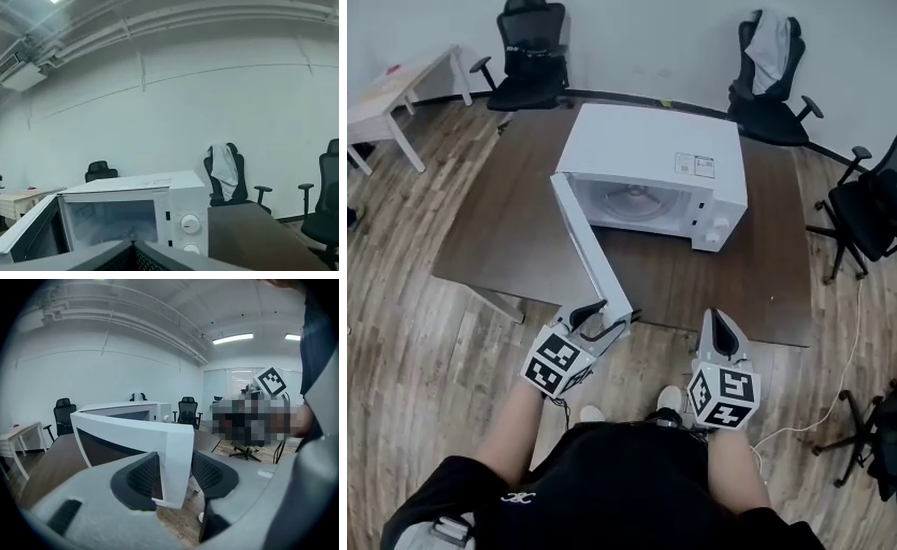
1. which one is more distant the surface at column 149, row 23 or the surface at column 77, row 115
the surface at column 77, row 115
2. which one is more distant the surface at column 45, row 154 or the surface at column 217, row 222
the surface at column 45, row 154
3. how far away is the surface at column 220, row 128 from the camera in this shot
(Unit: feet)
approx. 6.7 feet
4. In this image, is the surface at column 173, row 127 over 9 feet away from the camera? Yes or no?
no
